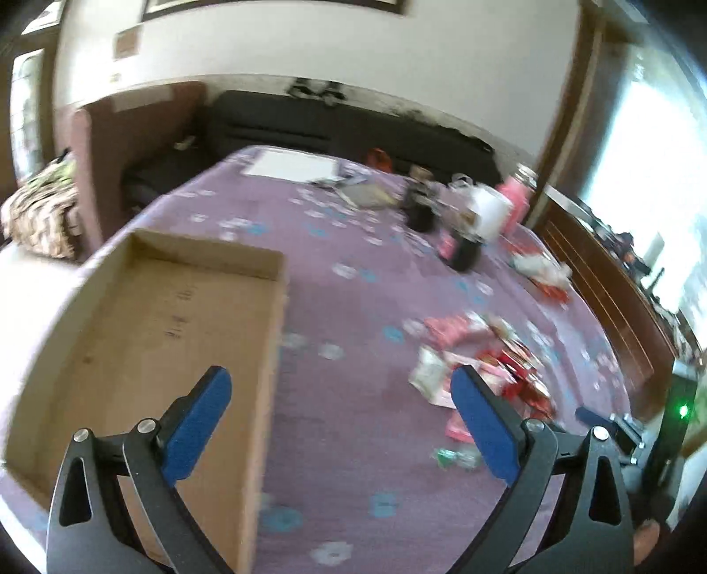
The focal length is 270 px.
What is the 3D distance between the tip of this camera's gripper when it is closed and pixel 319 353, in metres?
0.120

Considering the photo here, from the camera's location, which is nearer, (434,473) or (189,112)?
(434,473)

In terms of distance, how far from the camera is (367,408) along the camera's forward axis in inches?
8.48

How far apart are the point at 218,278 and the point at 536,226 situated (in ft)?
5.476

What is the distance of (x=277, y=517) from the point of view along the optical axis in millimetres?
134

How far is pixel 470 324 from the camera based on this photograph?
298 millimetres

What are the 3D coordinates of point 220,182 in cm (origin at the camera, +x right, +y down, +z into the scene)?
(-22.5, -20.1, 44.7)

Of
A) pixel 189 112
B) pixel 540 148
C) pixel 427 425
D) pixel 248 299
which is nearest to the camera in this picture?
pixel 427 425

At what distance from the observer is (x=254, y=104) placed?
4.093ft

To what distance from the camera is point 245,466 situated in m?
0.155

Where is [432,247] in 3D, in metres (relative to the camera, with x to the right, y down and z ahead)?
(0.153, -0.070, 0.435)

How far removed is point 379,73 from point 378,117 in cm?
33.6

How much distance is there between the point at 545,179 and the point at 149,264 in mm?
1910

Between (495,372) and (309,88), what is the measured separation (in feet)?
5.455

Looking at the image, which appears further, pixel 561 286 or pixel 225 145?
pixel 225 145

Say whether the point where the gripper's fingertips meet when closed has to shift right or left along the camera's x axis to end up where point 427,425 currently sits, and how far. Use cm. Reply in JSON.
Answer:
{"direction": "right", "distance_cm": 7.7}

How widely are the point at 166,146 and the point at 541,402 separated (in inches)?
69.50

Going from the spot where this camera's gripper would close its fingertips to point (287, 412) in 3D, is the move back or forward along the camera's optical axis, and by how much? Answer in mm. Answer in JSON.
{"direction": "forward", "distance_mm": 67}

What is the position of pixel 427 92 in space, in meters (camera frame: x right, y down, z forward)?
(0.534, -1.214, 1.293)

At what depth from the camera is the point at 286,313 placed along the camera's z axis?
0.893 ft

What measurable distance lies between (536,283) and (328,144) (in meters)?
1.278

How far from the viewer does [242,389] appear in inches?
7.81

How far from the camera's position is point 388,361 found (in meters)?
0.257

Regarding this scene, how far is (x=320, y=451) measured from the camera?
0.180 metres

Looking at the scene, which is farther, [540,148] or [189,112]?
[540,148]

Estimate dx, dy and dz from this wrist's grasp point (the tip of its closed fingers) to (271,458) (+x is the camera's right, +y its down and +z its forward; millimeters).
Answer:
(-50, 88, 36)

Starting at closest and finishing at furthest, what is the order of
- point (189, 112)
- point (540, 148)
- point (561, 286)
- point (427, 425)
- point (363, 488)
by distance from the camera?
1. point (363, 488)
2. point (427, 425)
3. point (561, 286)
4. point (189, 112)
5. point (540, 148)
